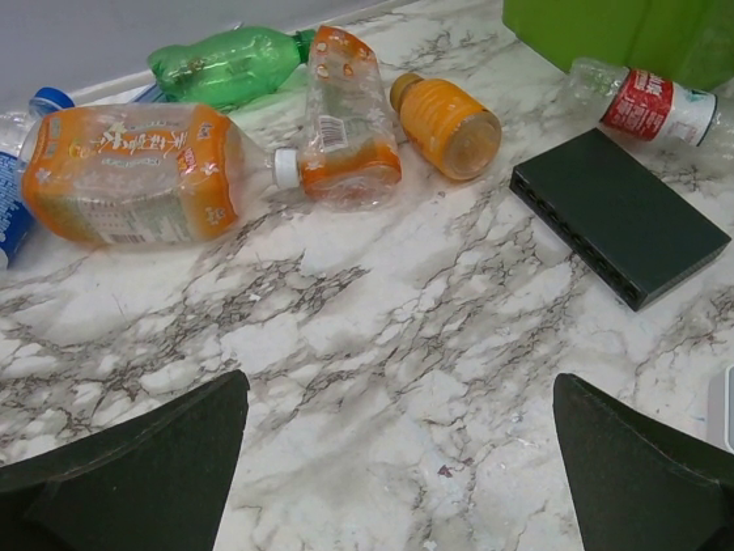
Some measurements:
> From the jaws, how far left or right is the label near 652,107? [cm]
It's 20 cm right.
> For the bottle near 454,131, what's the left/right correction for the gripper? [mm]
Maybe 33 mm right.
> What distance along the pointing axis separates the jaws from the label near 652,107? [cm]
Roughly 34 cm ahead of the tips.
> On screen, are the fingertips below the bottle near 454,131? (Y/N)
Y.
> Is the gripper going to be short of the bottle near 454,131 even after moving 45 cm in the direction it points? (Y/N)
N
